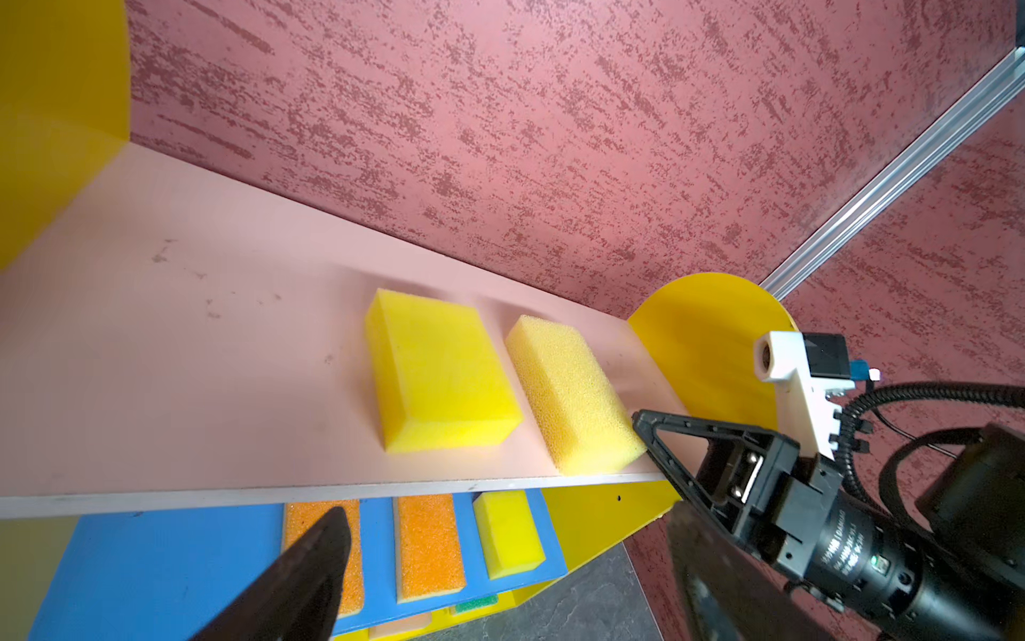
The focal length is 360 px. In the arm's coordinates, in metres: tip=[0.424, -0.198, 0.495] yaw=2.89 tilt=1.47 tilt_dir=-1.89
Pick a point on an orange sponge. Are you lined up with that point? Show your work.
Orange sponge: at (428, 555)
Going straight down, the gripper lands at: (393, 632)
Error right in the image ≈ 0.099 m
Error up in the image ≈ 0.143 m
Image right, in the arm's axes = (cos(yaw), sin(yaw)) = (cos(2.89), sin(2.89)) = (-0.969, 0.249)
Image up, in the arm's axes = (-sin(yaw), cos(yaw)) = (-0.249, -0.969)
Move = error right × image right + error up × image up = 0.099 × (-0.969, 0.249) + 0.143 × (-0.249, -0.969) = (-0.132, -0.114) m
Goal = tip + move = (0.424, -0.198) + (-0.132, -0.114) = (0.292, -0.312) m
Distance to move = √((-0.132)² + (-0.114)²) = 0.174 m
Lined up (within 0.02 m)? 0.174 ≥ 0.02, so no
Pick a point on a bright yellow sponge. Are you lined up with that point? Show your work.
Bright yellow sponge: at (510, 541)
Going straight down, the gripper lands at: (393, 632)
Error right in the image ≈ 0.197 m
Error up in the image ≈ 0.175 m
Image right, in the arm's axes = (cos(yaw), sin(yaw)) = (cos(2.89), sin(2.89)) = (-0.969, 0.249)
Image up, in the arm's axes = (-sin(yaw), cos(yaw)) = (-0.249, -0.969)
Move = error right × image right + error up × image up = 0.197 × (-0.969, 0.249) + 0.175 × (-0.249, -0.969) = (-0.234, -0.121) m
Goal = tip + move = (0.424, -0.198) + (-0.234, -0.121) = (0.190, -0.319) m
Distance to move = √((-0.234)² + (-0.121)²) = 0.263 m
Lined up (within 0.02 m)? 0.263 ≥ 0.02, so no
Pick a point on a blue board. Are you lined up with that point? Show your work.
Blue board: at (151, 570)
Going straight down, the gripper lands at: (393, 632)
Error right in the image ≈ -0.122 m
Error up in the image ≈ 0.089 m
Image right, in the arm's axes = (cos(yaw), sin(yaw)) = (cos(2.89), sin(2.89)) = (-0.969, 0.249)
Image up, in the arm's axes = (-sin(yaw), cos(yaw)) = (-0.249, -0.969)
Move = error right × image right + error up × image up = -0.122 × (-0.969, 0.249) + 0.089 × (-0.249, -0.969) = (0.096, -0.117) m
Goal = tip + move = (0.424, -0.198) + (0.096, -0.117) = (0.520, -0.315) m
Distance to move = √(0.096² + (-0.117)²) = 0.151 m
Lined up (within 0.02 m)? 0.151 ≥ 0.02, so no
